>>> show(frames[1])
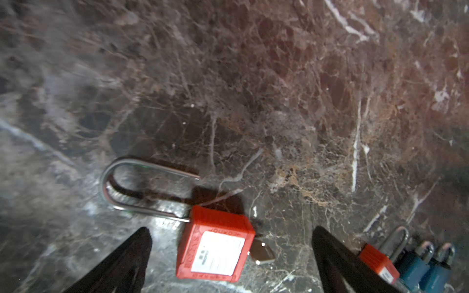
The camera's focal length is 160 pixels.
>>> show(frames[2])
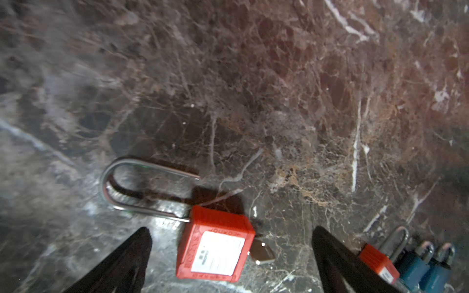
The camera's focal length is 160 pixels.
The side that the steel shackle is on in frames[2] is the left.
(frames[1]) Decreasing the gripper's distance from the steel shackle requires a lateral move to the left.
